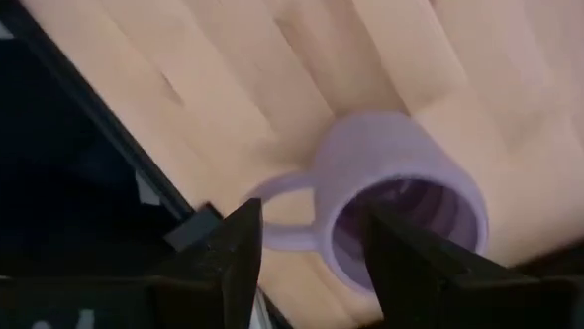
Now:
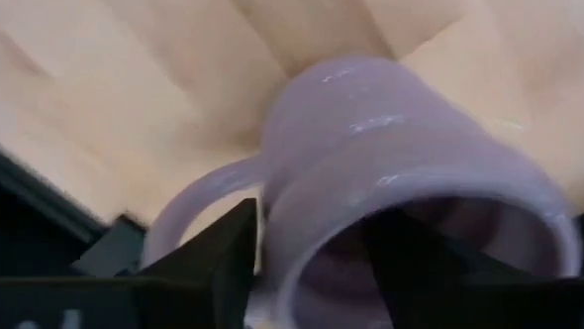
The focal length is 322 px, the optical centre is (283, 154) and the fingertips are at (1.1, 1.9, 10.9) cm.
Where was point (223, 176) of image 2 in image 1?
[286, 180]
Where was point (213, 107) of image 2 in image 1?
[284, 133]
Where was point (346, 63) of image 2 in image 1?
[375, 113]
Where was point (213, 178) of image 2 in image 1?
[278, 181]
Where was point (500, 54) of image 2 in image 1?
[483, 117]
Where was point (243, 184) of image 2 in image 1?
[299, 185]
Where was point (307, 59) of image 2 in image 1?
[348, 108]
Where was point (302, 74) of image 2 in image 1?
[345, 118]
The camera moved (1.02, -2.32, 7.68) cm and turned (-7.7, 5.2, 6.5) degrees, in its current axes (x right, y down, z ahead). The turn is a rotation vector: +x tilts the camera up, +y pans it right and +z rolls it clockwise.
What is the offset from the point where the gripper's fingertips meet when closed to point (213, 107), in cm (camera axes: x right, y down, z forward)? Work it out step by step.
In image 1: (284, 133)
Lens distortion: small
Corrected for the turn = (284, 133) rotated by (7.7, -5.2, -6.5) degrees = (250, 90)
Parallax in x = 250 − 213 = 37 px
Pixels from centre = 250 − 283 = -33 px
Depth = (focal length × move right − pixels from centre × move ahead) / parallax = (322 × 1.02 − (-33) × 7.68) / 37 = (328.44 − (-253.44)) / 37 = 581.88 / 37 = 15.7 cm
Right of the camera = (x − centre x) × depth / focal length = (213 − 283) × 15.7 / 322 = -3.4 cm
Down from the camera = (y − centre y) × depth / focal length = (107 − 154) × 15.7 / 322 = -2.3 cm
From the fingertips = (right, down, depth) − fingertips = (-3.4, -2.3, 15.7) − (1.1, 1.9, 10.9) = (-4.5, -4.2, 4.8) cm
Would closing now pinch that exact spot? no
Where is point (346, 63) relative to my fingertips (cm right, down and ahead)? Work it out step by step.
In image 1: (375, 113)
Lens distortion: small
Corrected for the turn = (375, 113) rotated by (7.7, -5.2, -6.5) degrees = (339, 61)
Parallax in x = 339 − 346 = -7 px, too small to triangulate
Depth ≈ 13.8 cm
Right of the camera = (x − centre x) × depth / focal length = (346 − 283) × 13.8 / 322 = 2.7 cm
Down from the camera = (y − centre y) × depth / focal length = (63 − 154) × 13.8 / 322 = -3.9 cm
From the fingertips = (right, down, depth) − fingertips = (2.7, -3.9, 13.8) − (1.1, 1.9, 10.9) = (1.6, -5.8, 2.9) cm
Would closing now pinch that exact spot? no
